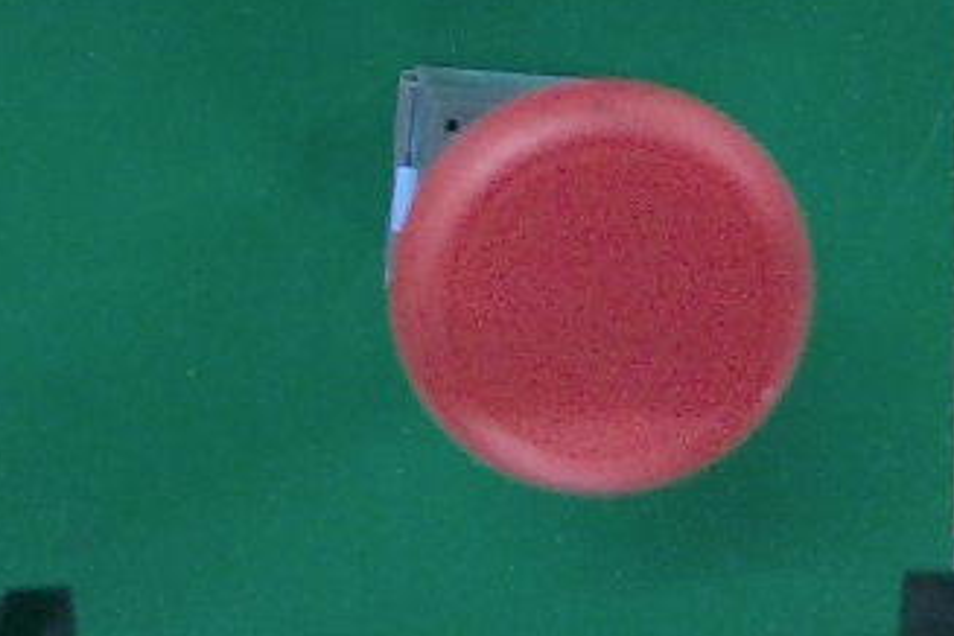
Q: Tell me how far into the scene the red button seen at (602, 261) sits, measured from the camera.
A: 0.13m
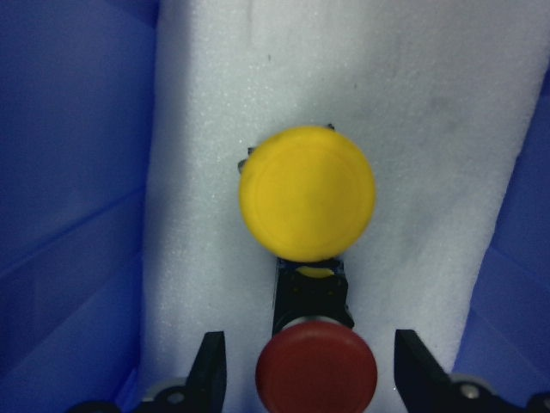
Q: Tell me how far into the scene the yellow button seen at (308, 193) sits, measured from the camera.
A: 0.11m
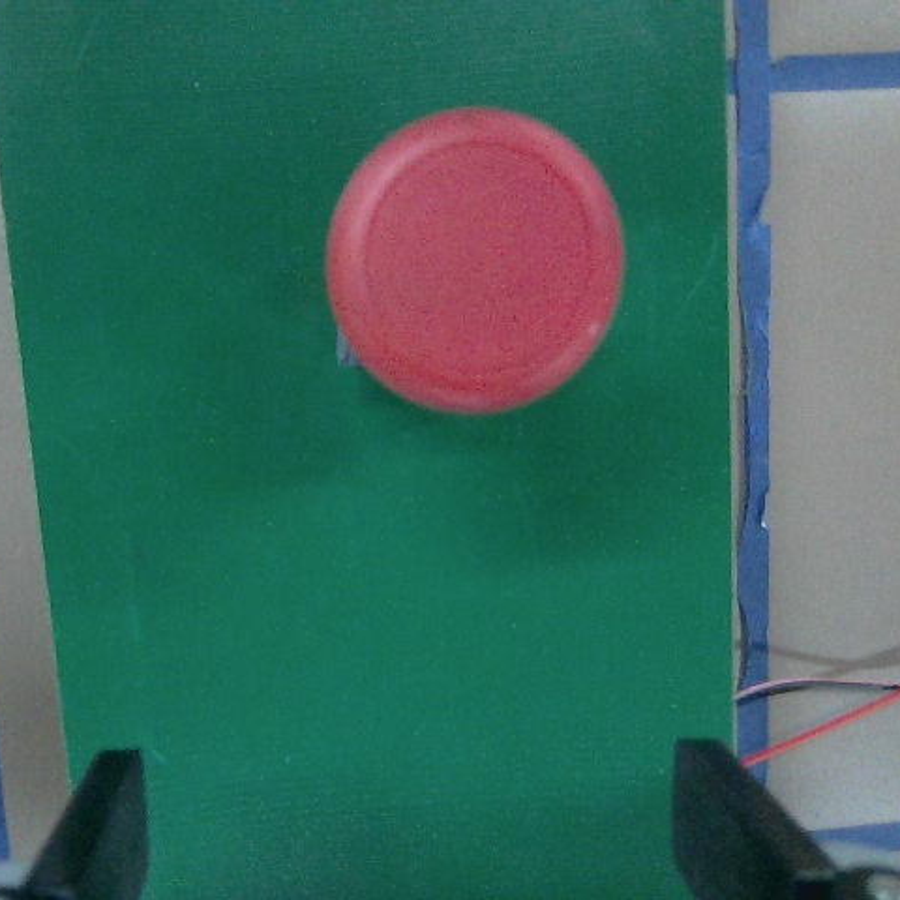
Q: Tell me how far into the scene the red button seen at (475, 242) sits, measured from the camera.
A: 0.16m
